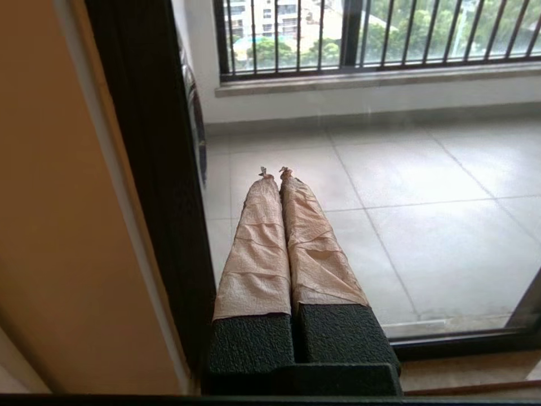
How much farther pixel 79,321 is than pixel 72,236 from the camera: eighty-three millimetres.
How much farther pixel 469,347 is than pixel 206,299 from the camera: three hundred fifty-two millimetres.
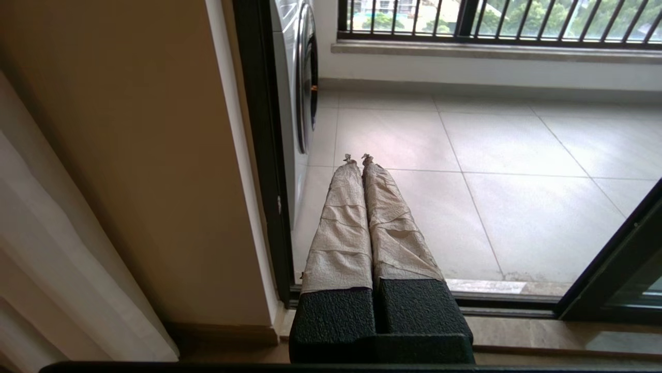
How much farther pixel 534,205 is than pixel 528,329 from the camera: four hundred fifty-four millimetres.
How much farther pixel 512,246 is than pixel 189,283 from the camera: six hundred seventy-six millimetres.
